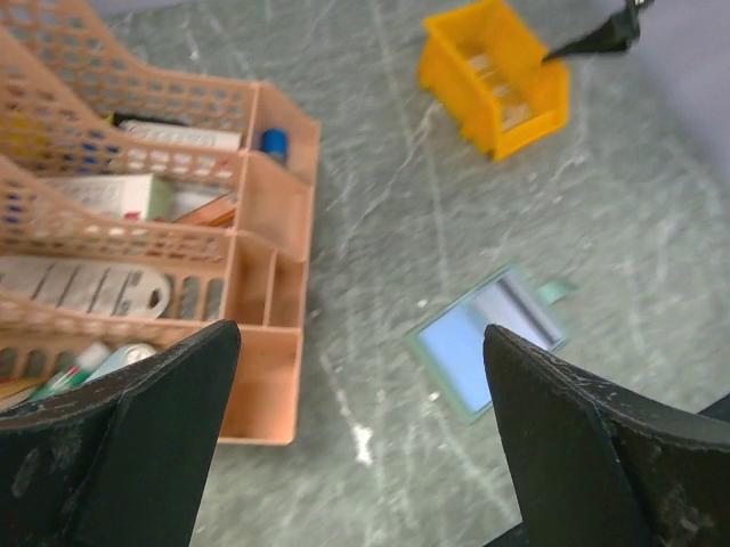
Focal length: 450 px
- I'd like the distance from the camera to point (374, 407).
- about 422mm
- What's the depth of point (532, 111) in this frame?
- about 574mm
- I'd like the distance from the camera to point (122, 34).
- about 536mm
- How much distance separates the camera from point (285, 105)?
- about 455mm
